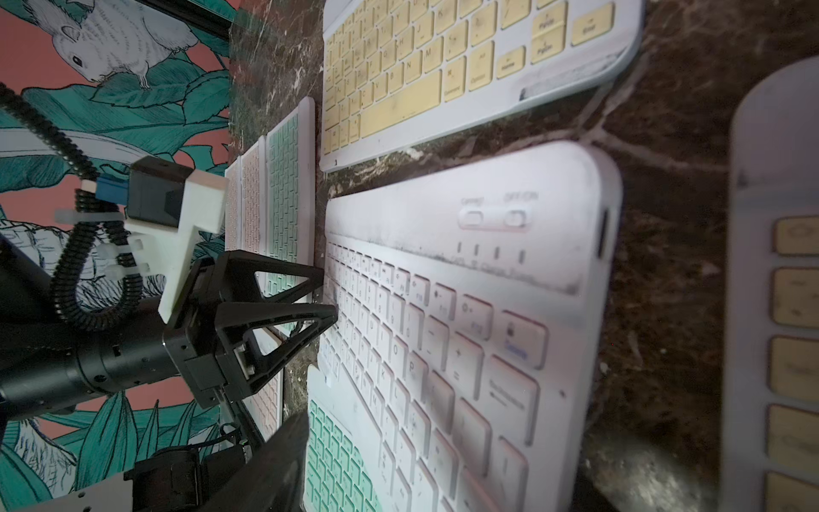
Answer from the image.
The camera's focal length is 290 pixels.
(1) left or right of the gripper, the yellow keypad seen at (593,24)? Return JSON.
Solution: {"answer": "right"}
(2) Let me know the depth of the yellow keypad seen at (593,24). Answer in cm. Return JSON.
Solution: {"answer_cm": 11}
